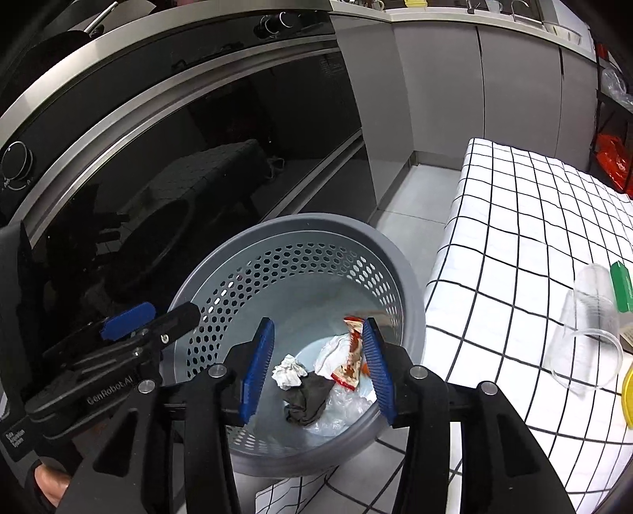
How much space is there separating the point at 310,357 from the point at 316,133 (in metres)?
0.45

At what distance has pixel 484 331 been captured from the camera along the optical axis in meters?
0.16

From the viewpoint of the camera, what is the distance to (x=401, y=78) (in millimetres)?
727

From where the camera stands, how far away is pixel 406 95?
80.0 cm

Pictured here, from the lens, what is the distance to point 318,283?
0.34 metres

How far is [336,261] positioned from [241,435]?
0.744 ft

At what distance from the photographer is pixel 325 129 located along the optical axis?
480 mm

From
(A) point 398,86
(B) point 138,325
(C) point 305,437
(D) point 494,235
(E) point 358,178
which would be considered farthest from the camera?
(A) point 398,86

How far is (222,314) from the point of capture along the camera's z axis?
1.007 ft

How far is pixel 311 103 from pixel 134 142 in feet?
1.17

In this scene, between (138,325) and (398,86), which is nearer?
(138,325)

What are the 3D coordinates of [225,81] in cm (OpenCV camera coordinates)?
(-13.8, -28.2, 26.3)

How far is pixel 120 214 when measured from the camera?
0.22m

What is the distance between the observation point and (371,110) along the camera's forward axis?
2.020 feet

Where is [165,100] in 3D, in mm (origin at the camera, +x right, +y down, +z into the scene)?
(-198, -221, 212)

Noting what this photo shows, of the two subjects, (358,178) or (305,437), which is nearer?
(305,437)

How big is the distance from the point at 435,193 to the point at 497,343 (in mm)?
934
